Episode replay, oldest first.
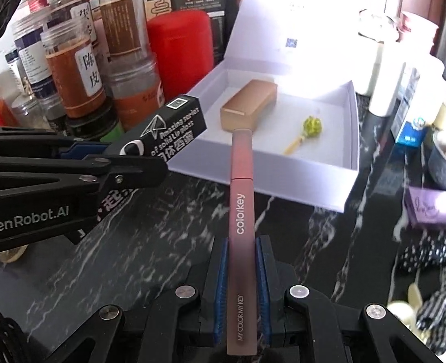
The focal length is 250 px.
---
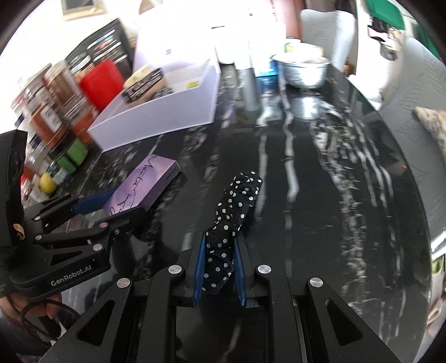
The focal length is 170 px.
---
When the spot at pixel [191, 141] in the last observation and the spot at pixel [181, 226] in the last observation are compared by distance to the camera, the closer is the spot at pixel [181, 226] in the last observation.
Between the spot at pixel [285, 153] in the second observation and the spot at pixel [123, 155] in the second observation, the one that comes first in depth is the spot at pixel [285, 153] in the second observation.
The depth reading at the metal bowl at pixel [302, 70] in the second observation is 0.190 meters.
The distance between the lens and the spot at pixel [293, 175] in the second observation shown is 0.154 meters.
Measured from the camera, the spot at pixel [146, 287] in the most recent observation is 0.065 meters away.
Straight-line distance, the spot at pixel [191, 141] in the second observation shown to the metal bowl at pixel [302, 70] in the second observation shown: 0.204 meters.
